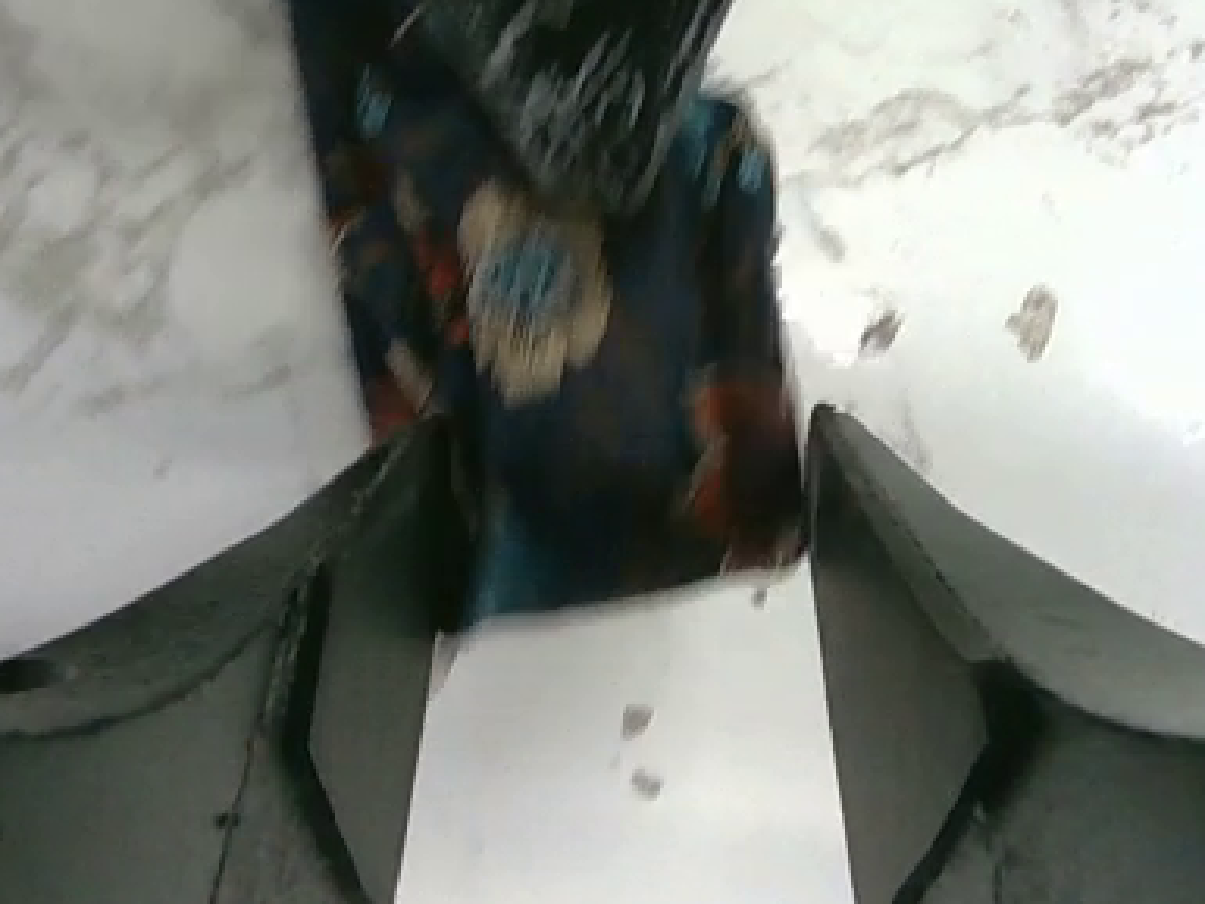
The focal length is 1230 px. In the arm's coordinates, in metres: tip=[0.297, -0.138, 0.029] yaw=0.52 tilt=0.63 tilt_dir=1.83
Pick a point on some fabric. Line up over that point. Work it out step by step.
Fabric: at (602, 364)
Where the gripper would land: (624, 445)
Offset right in the picture ~ -0.004 m
Offset up in the picture ~ 0.013 m
Picture right, in the arm's axes = (cos(yaw), sin(yaw)) = (cos(0.52), sin(0.52)) = (0.868, 0.497)
Picture up, in the arm's axes = (-sin(yaw), cos(yaw)) = (-0.497, 0.868)
Move = offset right * picture right + offset up * picture up = -0.004 * (0.868, 0.497) + 0.013 * (-0.497, 0.868) = (-0.010, 0.009) m
Goal = tip + move = (0.297, -0.138) + (-0.010, 0.009) = (0.287, -0.129) m
Length of the move = sqrt((-0.010)**2 + 0.009**2) = 0.013 m
Lined up already (within 0.02 m)? 0.013 < 0.02, so yes
